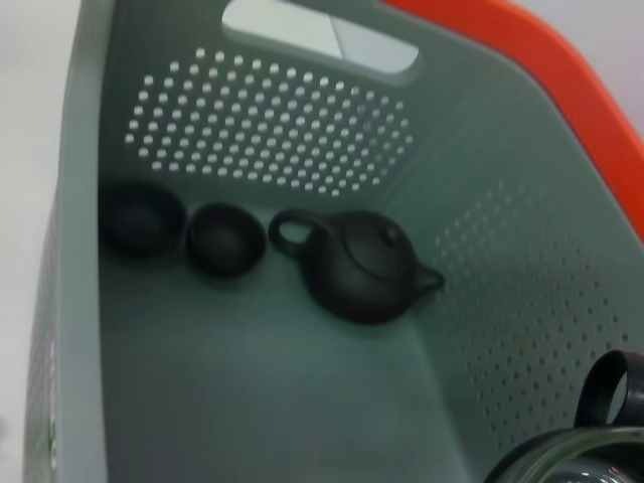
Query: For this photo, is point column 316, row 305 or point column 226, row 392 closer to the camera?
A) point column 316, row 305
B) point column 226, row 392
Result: B
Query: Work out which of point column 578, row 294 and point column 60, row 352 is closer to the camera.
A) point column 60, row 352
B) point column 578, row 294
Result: A
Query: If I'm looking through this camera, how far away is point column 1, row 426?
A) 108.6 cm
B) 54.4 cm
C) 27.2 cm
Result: C
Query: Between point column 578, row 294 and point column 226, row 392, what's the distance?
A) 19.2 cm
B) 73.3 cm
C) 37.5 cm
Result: A
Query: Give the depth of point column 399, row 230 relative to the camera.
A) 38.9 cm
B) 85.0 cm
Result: A
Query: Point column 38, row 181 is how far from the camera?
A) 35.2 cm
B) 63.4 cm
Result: A
